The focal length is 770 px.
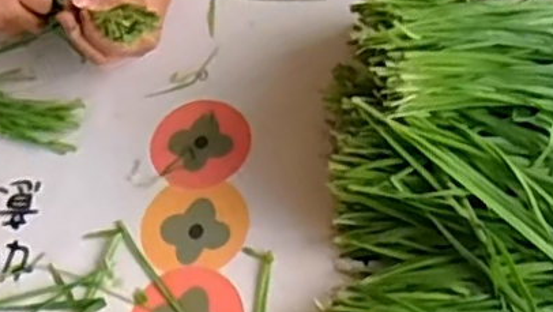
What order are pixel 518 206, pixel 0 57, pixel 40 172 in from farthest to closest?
1. pixel 0 57
2. pixel 40 172
3. pixel 518 206

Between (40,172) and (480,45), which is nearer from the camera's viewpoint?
(480,45)

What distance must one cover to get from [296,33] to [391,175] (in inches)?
9.68

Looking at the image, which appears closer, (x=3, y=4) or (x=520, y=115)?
(x=520, y=115)

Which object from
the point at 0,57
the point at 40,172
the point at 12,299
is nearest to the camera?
the point at 12,299

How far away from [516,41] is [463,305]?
0.23m

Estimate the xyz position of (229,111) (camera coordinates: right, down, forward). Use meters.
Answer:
(-0.046, -0.045, 0.780)

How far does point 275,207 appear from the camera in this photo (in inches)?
27.92

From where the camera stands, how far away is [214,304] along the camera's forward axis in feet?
2.18

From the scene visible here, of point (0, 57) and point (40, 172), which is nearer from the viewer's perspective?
point (40, 172)

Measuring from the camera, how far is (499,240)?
2.044ft

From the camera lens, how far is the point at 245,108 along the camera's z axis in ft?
2.56

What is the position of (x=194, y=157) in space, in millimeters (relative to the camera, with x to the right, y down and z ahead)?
(-79, 1, 756)

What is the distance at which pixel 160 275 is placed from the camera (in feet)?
2.24

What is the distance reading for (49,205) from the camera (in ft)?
2.42

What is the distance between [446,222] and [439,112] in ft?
0.30

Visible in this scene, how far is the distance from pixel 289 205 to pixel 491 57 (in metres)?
0.22

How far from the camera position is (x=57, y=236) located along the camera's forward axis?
717 millimetres

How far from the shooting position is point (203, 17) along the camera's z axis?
858 millimetres

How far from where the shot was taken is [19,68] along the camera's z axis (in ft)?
2.78

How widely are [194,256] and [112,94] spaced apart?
8.24 inches

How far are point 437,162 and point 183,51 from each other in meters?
0.33

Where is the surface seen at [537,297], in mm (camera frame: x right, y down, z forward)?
(212, 115, 614)
